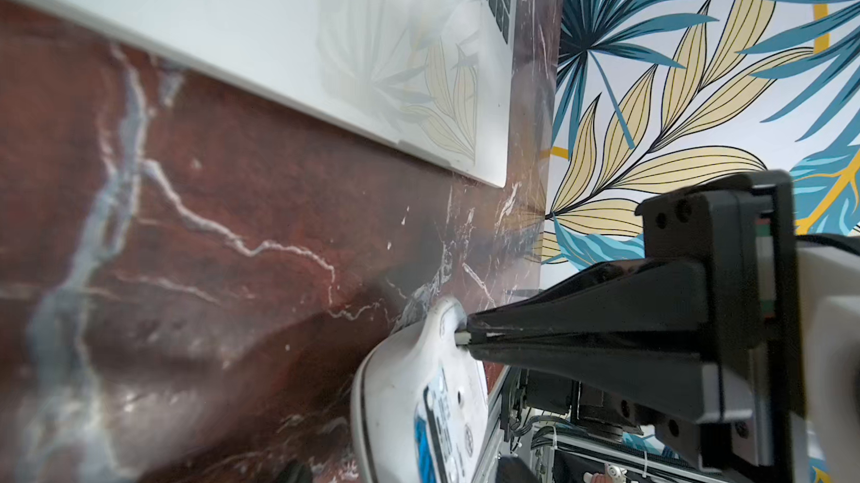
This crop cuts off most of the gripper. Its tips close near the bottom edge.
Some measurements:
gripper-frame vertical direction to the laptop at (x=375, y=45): up
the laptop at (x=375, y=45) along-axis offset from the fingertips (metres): 0.064
